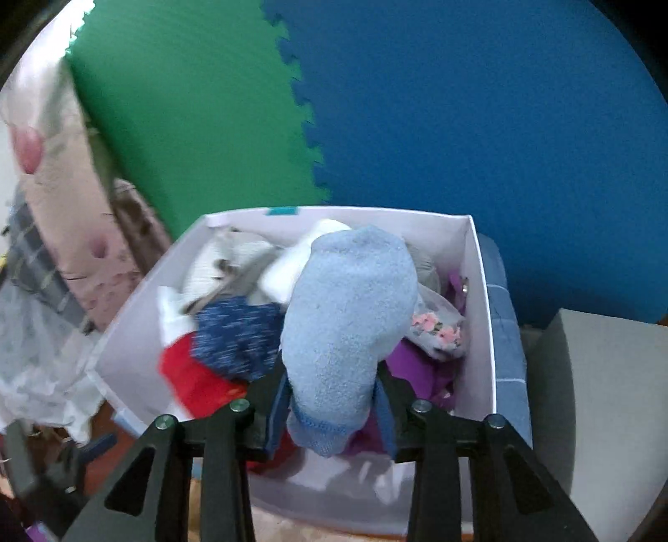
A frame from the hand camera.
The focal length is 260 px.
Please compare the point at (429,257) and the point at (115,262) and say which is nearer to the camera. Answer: the point at (429,257)
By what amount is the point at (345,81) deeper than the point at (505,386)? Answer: 2.3 inches
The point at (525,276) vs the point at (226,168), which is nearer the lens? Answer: the point at (525,276)
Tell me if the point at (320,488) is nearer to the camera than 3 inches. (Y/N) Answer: N
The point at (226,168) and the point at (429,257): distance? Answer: 16.1 inches
